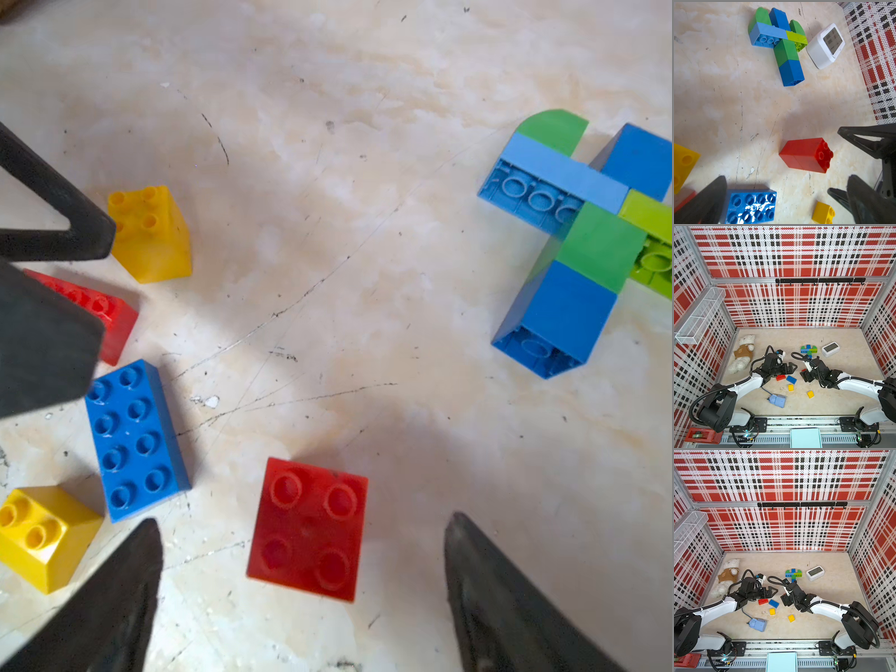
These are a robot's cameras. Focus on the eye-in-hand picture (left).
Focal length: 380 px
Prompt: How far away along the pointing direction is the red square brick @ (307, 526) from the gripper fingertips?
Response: Approx. 1.1 centimeters.

